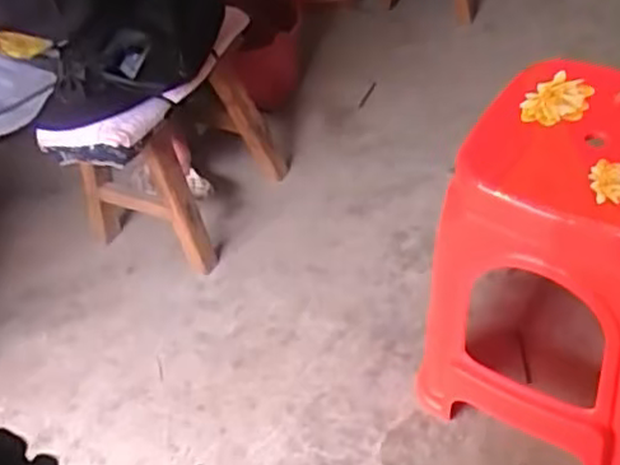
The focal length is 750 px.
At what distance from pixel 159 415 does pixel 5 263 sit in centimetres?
80.9

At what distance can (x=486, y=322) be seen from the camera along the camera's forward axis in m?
1.290

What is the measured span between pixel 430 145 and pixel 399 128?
0.086 meters

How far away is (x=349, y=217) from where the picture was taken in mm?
1513

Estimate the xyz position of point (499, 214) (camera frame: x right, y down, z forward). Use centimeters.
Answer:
(22.0, -2.1, 84.6)

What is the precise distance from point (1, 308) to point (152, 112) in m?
0.617

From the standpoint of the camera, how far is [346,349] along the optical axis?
4.159 ft

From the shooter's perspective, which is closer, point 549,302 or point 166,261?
point 549,302

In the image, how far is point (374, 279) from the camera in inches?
54.51

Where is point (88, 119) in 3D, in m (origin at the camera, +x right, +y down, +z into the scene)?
(-0.331, -0.172, 1.191)

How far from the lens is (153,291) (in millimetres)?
1448

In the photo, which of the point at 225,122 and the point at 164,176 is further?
the point at 225,122

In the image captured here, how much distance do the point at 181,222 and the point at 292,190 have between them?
242 millimetres

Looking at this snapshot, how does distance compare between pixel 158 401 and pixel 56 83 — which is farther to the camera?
pixel 158 401

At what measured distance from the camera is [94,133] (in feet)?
4.012

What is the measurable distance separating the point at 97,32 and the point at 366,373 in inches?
25.81

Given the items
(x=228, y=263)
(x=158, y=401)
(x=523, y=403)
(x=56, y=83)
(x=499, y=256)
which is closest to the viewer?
(x=499, y=256)

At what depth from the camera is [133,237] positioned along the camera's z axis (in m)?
1.560

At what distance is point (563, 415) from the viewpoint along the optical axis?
0.975 metres

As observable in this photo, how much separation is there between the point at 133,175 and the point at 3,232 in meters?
0.472

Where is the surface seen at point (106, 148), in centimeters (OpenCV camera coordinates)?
(-31.7, -13.3, 123.6)

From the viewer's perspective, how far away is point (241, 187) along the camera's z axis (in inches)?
66.29

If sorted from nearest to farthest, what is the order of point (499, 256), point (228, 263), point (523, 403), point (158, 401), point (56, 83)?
point (499, 256)
point (523, 403)
point (56, 83)
point (158, 401)
point (228, 263)
